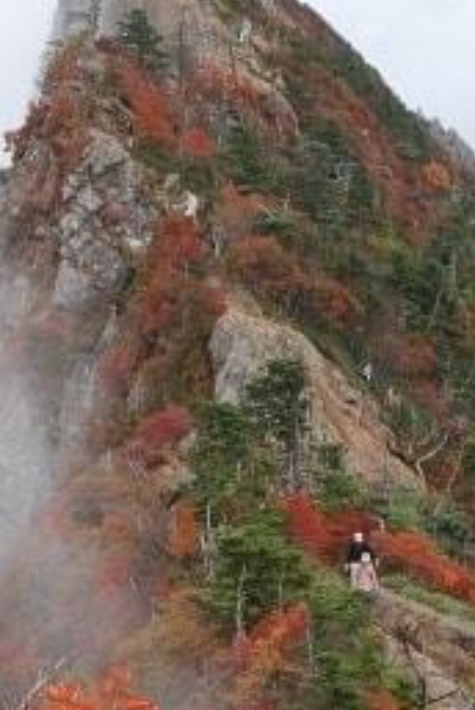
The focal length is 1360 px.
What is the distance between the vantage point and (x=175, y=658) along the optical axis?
30.8 metres

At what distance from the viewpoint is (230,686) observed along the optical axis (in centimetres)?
2846

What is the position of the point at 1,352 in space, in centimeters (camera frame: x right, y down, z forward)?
(-919, -7, 5400)

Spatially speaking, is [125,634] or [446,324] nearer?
[125,634]

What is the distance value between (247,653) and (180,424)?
525 inches

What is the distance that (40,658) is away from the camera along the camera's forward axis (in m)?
37.2

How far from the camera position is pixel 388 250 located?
57651mm

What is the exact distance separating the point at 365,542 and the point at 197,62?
35.7m

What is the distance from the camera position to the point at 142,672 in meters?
31.0

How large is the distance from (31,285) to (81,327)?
200 inches

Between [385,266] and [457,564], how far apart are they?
20776 millimetres

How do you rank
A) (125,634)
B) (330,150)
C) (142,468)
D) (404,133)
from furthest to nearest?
1. (404,133)
2. (330,150)
3. (142,468)
4. (125,634)

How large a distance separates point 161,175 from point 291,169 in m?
8.08

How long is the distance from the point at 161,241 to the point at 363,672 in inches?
970

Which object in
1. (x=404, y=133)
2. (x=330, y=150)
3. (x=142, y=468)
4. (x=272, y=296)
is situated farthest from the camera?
(x=404, y=133)

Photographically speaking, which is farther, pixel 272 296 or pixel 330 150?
pixel 330 150

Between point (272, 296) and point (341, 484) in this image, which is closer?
point (341, 484)

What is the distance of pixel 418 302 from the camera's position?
56.4 metres

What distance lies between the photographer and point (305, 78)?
71.7m

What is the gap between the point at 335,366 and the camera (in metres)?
47.2

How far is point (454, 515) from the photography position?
42.4 meters

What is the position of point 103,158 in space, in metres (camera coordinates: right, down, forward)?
(-4.95, -7.26, 51.92)

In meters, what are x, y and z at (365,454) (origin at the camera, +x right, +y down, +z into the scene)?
(4.02, 3.11, 42.38)
